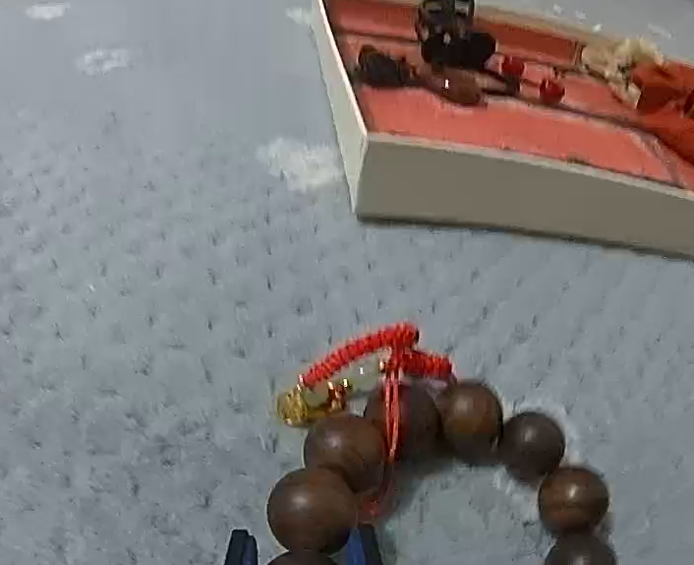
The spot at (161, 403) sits 6 in from the camera.
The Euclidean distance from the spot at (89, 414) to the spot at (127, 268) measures 2 in.
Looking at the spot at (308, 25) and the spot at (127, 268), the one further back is the spot at (308, 25).
